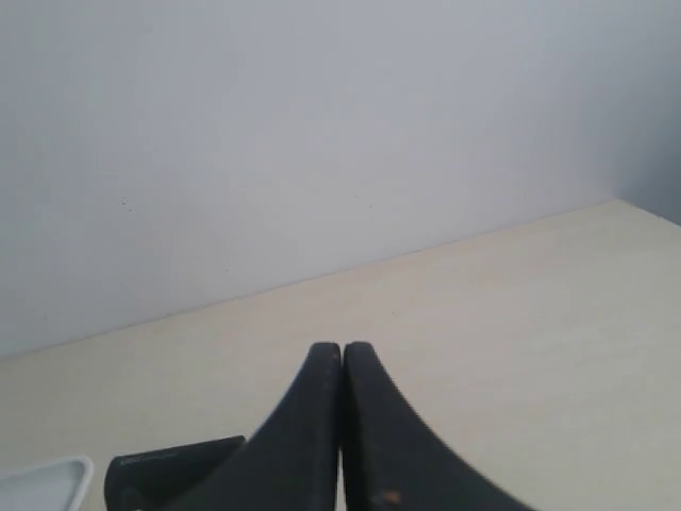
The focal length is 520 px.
what's the forward distance to the tray near (43, 484) from the fingertips along the gripper's axis
=> 23.9 cm
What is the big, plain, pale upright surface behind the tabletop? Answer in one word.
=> wall
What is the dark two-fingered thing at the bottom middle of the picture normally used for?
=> gripping and picking up objects
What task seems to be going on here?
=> The gripper seems to be reaching toward or handling a black object on the table, though the exact task isn't clear.
